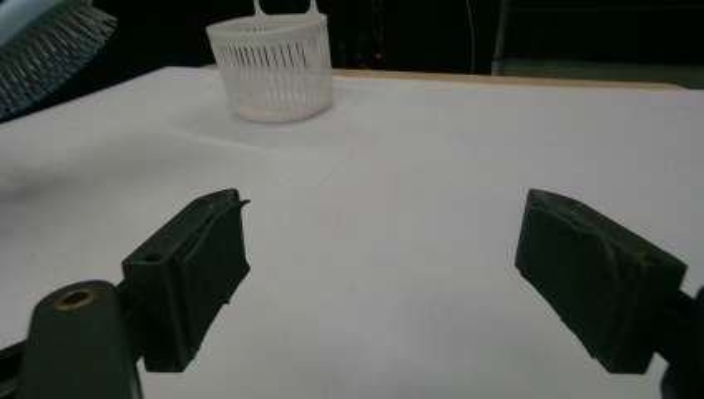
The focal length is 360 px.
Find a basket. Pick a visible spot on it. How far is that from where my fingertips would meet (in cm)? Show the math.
Where the fingertips would meet: pixel (379, 220), depth ≈ 11.2 cm
Basket: pixel (273, 70), depth ≈ 35.2 cm
Forward = object depth - fingertip depth = 35.2 - 11.2 = 24.0 cm
Right of the fingertips ≈ -8.5 cm
Down from the fingertips ≈ -13.2 cm
Total distance = sqrt(forward^2 + right^2 + down^2) = sqrt(24.0^2 + (-8.5)^2 + (-13.2)^2) = 28.7 cm
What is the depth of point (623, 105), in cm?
34.2
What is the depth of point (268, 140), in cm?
35.7
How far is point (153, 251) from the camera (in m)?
0.07
